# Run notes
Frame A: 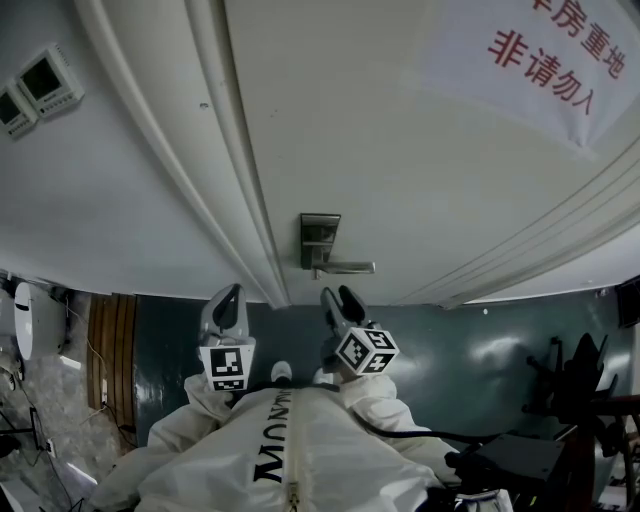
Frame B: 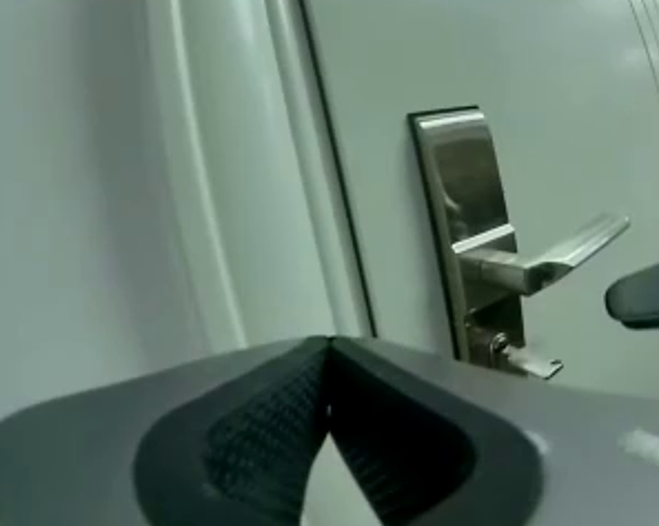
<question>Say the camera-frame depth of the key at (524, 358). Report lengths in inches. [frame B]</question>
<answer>10.2 in</answer>
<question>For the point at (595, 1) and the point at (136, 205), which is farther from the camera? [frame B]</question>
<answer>The point at (595, 1)</answer>
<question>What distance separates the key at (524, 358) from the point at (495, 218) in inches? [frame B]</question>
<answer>4.7 in</answer>
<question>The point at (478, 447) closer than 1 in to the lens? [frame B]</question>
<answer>Nope</answer>
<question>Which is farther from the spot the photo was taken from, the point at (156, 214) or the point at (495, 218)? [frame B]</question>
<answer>The point at (495, 218)</answer>
